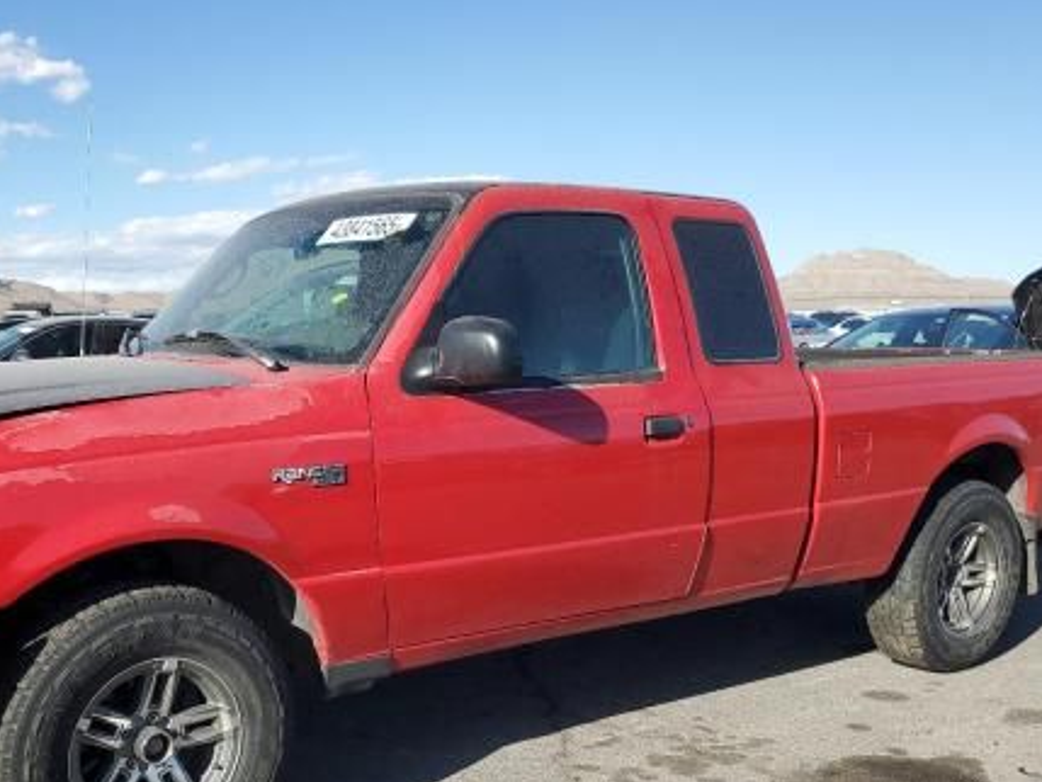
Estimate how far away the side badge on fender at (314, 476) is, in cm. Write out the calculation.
Opposite edges: (271, 478), (348, 474)
Physical size ≈ 21.2 cm
Size in the image = sqrt((348 - 271)^2 + (478 - 474)^2) = 77 px
Focal length ≈ 1250 px
Depth = focal length * physical size / size in the image = 1250 * 21.2 / 77 = 344.2 cm
